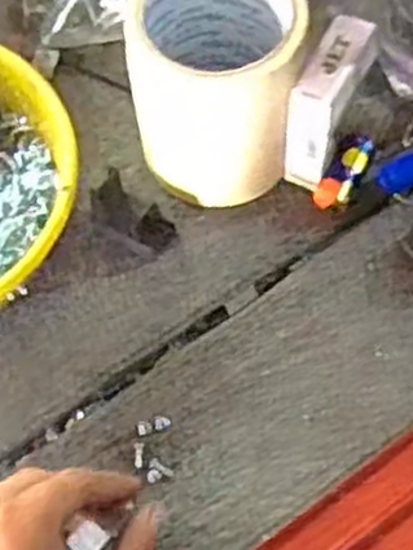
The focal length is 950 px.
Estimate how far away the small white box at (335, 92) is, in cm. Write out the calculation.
Endpoints: (357, 16), (286, 181)
Physical size: about 10.3 cm
Apparent size = sqrt((357 - 286)^2 + (181 - 16)^2) = 180 px
Distance from the camera = focal length * physical size / apparent size = 950 * 10.3 / 180 = 54.4 cm
